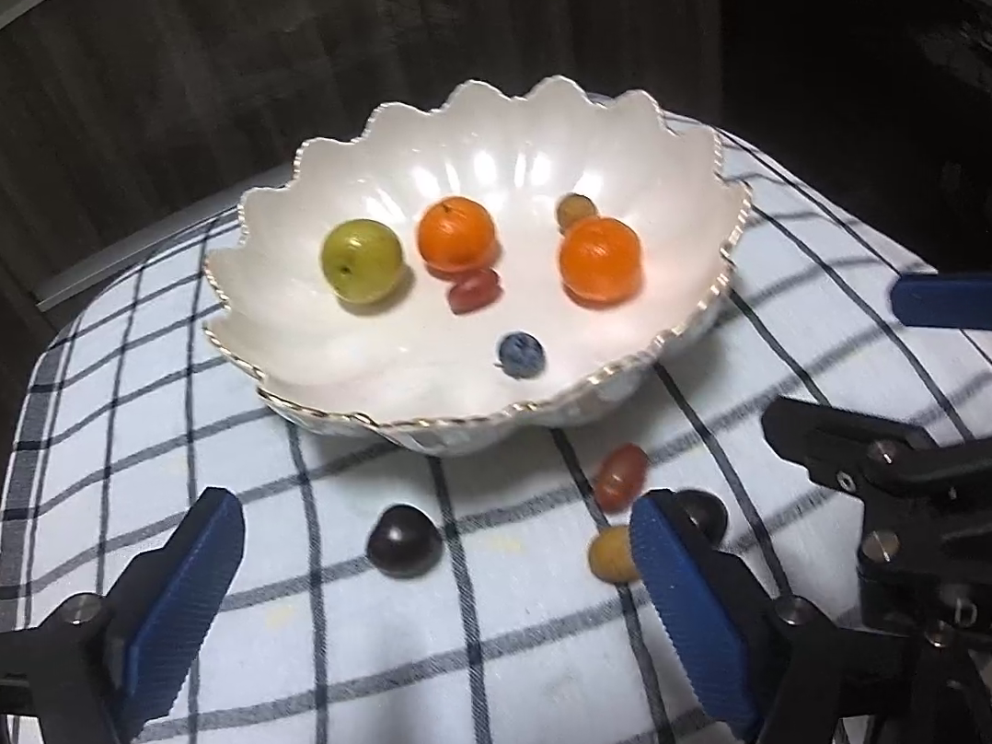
**Question:** In top-left-origin pixel coordinates, would checking whether the y of the green plum is below the y of the dark grape located at x=404, y=539 numerically return true?
**Answer:** yes

**Question:** Which way, right or left in the camera's view, would the green plum move if kicked on the side turned away from the yellow fruit located at x=613, y=553?
**Answer:** right

**Question:** If you sort the green plum and the blueberry by negative x ascending, which is at index 0, the green plum or the blueberry?
**Answer:** the blueberry

**Question:** If the screen darkens row by row starting at the bottom, which of the green plum or the yellow fruit located at x=613, y=553 goes dark first?
**Answer:** the yellow fruit

**Question:** Would the green plum need a longer hook than the yellow fruit located at x=613, y=553 to pull it in to the camera?
**Answer:** yes

